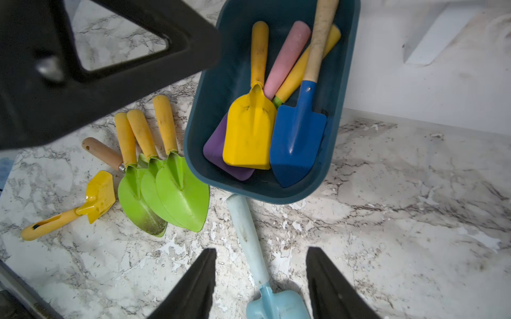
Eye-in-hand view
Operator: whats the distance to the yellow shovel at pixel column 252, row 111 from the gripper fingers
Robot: About 16.6 cm
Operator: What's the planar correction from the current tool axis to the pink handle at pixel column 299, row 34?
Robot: Right 4.9 cm, then up 11.6 cm
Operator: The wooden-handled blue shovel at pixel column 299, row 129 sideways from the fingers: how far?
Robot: Right 5.0 cm
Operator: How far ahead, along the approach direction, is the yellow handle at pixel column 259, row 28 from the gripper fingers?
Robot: About 23.9 cm
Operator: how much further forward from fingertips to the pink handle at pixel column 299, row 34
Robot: About 19.5 cm
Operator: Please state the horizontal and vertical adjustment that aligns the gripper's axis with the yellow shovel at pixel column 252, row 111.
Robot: Left 0.6 cm, then up 3.7 cm
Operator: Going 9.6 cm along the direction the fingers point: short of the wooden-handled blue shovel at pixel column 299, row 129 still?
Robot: Yes
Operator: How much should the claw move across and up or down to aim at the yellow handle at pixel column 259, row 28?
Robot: Right 0.2 cm, then up 12.8 cm
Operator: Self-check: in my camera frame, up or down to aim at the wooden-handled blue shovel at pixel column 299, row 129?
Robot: Up
